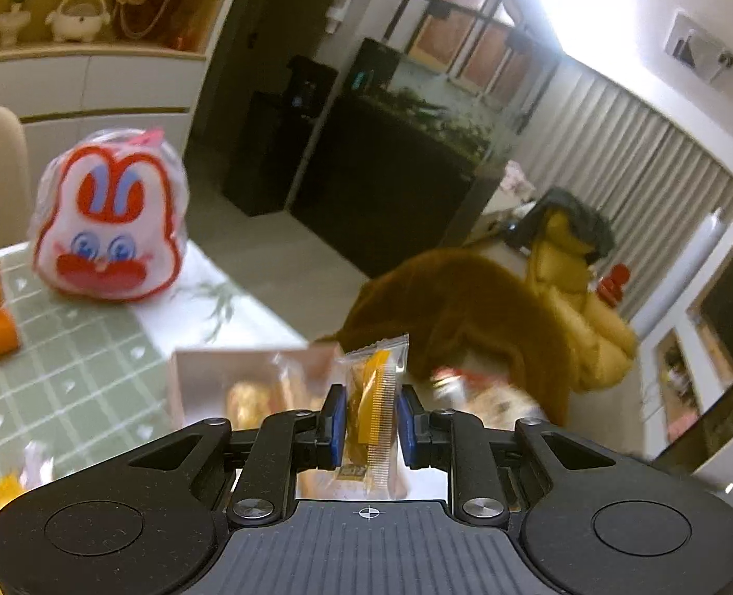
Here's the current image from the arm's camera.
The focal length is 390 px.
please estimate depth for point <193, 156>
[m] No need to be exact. Estimated at 2.61 m.
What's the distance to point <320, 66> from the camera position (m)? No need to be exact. I'd say 1.98 m.
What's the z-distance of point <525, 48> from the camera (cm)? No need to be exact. Point <525, 48> sits about 179 cm away.
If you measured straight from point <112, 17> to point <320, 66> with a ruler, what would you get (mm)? It's about 1333 mm.
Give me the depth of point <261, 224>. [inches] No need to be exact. The depth is 91 in.
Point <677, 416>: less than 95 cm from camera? Nope.
